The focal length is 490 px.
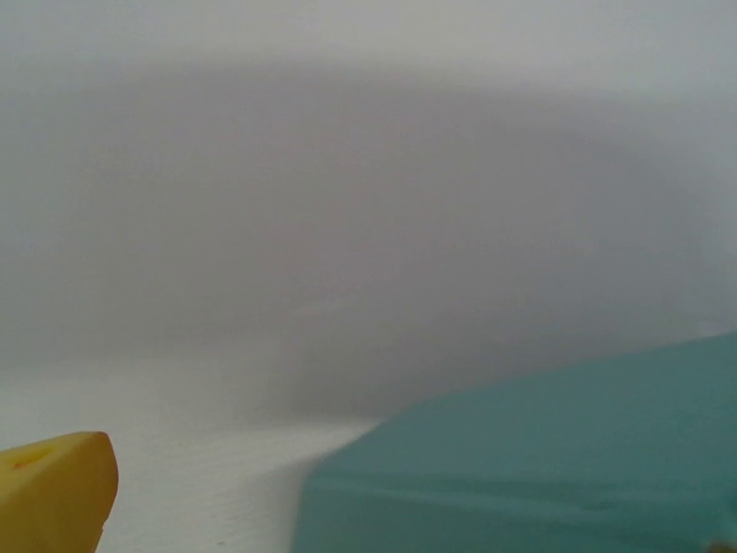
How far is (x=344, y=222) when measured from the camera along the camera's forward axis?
197 millimetres

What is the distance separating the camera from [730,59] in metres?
0.297

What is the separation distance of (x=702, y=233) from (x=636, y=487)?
229 mm

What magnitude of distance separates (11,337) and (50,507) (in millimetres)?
100

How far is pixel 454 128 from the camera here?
22.2cm

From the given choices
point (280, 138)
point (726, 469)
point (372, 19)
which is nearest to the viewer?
point (726, 469)

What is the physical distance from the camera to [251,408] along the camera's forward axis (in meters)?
0.174

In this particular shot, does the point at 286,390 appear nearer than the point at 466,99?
Yes

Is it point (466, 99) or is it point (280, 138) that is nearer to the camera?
point (280, 138)

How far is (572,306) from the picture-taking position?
0.748 feet

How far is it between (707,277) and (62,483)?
294mm

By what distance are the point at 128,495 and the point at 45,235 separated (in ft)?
0.296

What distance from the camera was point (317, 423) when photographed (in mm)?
181

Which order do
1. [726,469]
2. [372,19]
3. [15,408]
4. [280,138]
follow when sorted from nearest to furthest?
[726,469], [15,408], [280,138], [372,19]

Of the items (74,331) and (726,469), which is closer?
(726,469)

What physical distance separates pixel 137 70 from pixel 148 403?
120mm

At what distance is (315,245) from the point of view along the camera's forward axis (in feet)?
0.627

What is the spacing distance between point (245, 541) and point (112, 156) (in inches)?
5.58

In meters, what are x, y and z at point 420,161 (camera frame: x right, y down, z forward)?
(0.022, -0.050, 0.213)

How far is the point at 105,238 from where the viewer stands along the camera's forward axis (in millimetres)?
166

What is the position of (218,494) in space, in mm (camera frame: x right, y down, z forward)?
(-51, 74, 166)

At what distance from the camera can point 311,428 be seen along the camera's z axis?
7.07 inches

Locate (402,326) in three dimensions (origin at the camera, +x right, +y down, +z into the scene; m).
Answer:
(0.014, 0.020, 0.198)
